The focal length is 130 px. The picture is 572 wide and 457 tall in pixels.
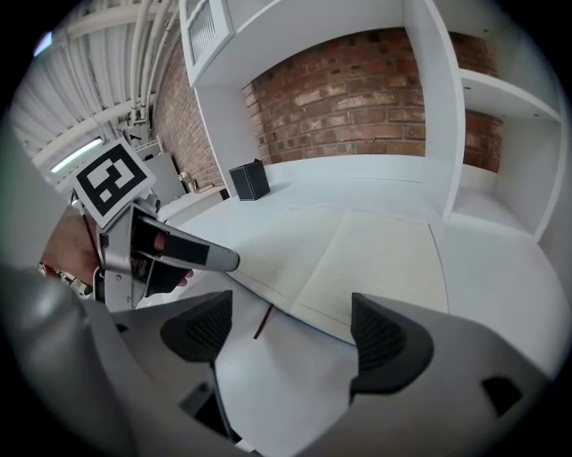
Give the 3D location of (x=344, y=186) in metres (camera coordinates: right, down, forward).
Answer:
(0.168, -0.126, 0.382)

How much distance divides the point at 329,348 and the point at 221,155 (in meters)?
0.658

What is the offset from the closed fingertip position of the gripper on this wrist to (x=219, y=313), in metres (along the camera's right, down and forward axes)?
(-0.034, -0.003, -0.040)

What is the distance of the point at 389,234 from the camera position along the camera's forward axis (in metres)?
0.177

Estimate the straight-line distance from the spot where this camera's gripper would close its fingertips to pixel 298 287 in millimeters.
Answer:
43

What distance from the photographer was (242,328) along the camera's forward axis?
117mm

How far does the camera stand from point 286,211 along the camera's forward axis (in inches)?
12.62

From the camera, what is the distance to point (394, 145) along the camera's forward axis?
14.15 inches

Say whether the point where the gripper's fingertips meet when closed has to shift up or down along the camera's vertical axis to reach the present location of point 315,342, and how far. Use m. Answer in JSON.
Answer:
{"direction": "down", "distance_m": 0.045}

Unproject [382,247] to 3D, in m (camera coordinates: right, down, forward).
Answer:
(0.127, 0.026, 0.160)

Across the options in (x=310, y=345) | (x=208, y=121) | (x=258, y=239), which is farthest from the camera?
(x=208, y=121)

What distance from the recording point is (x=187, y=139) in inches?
46.52

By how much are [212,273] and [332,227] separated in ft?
0.698

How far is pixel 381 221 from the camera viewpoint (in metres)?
0.206

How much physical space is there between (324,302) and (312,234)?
11.7 centimetres

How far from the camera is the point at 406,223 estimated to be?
0.607 ft

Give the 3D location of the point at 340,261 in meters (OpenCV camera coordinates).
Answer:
(0.064, 0.041, 0.161)

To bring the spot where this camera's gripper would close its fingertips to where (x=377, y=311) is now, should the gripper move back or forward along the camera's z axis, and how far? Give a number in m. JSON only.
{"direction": "back", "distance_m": 0.053}

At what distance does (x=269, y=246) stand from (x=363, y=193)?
0.902ft

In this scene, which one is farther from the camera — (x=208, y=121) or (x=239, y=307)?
(x=208, y=121)

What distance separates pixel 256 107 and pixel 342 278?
0.852 m

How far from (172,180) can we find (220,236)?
2.512 metres

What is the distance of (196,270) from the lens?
0.695ft

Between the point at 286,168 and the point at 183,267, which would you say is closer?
the point at 183,267

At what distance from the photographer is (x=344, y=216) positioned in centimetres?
24.5

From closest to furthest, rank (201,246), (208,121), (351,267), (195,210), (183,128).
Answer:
(201,246), (351,267), (208,121), (195,210), (183,128)

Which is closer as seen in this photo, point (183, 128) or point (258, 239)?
point (258, 239)
